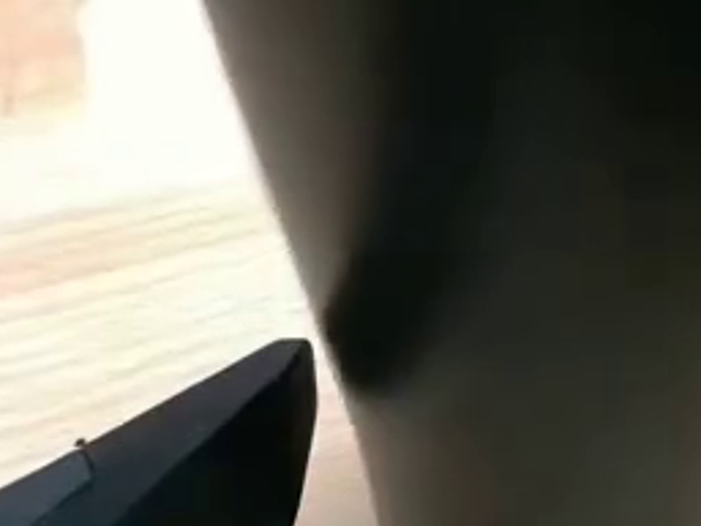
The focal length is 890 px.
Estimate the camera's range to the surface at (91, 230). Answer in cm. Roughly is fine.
about 20 centimetres

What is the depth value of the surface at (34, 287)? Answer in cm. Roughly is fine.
about 19 centimetres

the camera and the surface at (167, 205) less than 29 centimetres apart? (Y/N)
Y

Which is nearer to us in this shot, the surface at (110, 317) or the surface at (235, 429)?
the surface at (235, 429)

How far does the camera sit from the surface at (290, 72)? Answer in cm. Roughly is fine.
about 6 centimetres

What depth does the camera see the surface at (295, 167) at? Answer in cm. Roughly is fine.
about 7 centimetres

